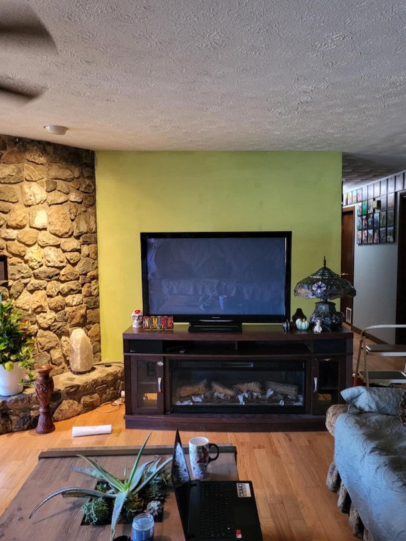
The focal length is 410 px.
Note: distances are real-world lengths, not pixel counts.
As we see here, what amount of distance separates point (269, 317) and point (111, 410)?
1.52 metres

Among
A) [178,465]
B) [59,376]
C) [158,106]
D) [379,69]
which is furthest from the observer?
[59,376]

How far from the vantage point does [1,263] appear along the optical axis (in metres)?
3.14

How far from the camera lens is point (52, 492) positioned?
63.8 inches

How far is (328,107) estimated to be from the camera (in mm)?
2423

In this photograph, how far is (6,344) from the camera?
2983 mm

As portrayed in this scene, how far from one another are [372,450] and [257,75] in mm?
1773

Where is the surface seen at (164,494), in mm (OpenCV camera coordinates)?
(-148, 872, 1599)

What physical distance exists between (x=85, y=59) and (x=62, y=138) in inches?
60.6

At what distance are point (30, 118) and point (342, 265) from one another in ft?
18.4

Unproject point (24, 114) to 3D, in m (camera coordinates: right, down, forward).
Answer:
(-1.11, -0.97, 2.56)

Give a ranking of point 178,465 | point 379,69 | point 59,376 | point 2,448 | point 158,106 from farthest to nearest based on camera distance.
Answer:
point 59,376 > point 2,448 > point 158,106 > point 379,69 > point 178,465

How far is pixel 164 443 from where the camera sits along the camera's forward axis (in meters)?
2.92

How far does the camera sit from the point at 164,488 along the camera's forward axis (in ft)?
5.35

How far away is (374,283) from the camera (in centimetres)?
574

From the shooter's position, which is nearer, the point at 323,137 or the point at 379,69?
the point at 379,69

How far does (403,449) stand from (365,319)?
4.39m

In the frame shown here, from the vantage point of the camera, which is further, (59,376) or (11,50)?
(59,376)

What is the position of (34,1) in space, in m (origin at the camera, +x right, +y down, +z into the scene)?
(-0.55, -0.87, 1.34)

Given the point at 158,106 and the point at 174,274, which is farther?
the point at 174,274

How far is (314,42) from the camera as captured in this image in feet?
5.25

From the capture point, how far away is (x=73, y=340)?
3.47 meters

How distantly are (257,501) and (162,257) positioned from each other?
180cm
